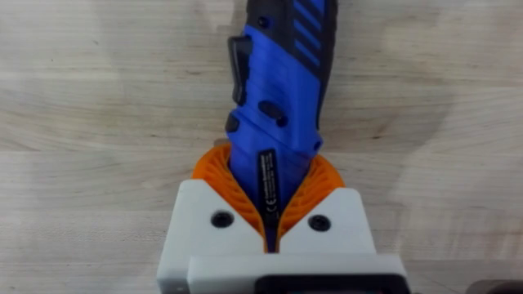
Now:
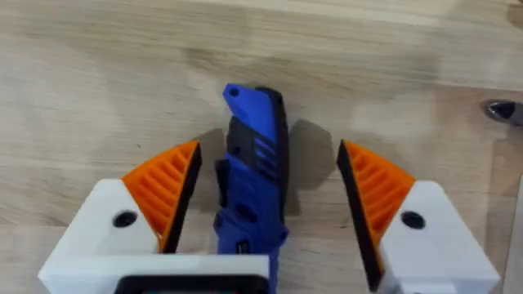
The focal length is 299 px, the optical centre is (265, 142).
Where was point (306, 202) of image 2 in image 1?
[328, 106]
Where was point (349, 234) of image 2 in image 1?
[383, 146]
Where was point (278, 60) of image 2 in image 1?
out of view
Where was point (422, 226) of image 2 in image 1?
on the gripper
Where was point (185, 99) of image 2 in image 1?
out of view
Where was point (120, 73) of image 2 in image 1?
out of view
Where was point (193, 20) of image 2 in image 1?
out of view
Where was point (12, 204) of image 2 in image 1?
out of view
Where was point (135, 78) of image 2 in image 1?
out of view
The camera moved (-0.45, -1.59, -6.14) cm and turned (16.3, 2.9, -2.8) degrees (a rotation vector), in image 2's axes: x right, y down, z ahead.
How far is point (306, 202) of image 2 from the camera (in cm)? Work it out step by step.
In image 1: (328, 106)
Lens distortion: small
Without the rotation = (328, 106) rotated by (-16.3, -2.9, 2.8) degrees = (312, 194)
Parallax in y = 194 - 202 = -8 px, too small to triangulate
Estimated depth: about 25.7 cm
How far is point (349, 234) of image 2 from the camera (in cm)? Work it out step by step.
In image 1: (383, 146)
Lens distortion: small
Without the rotation = (383, 146) rotated by (-16.3, -2.9, 2.8) degrees = (368, 239)
Parallax in x = 368 - 349 = 19 px
Pixels from centre = 368 - 265 = 103 px
Depth = (focal length * move right - pixels from centre * move ahead) / parallax = (299 * (-0.45) - 103 * (-6.14)) / 19 = (-134.55 - (-632.42)) / 19 = 497.87 / 19 = 26.2 cm
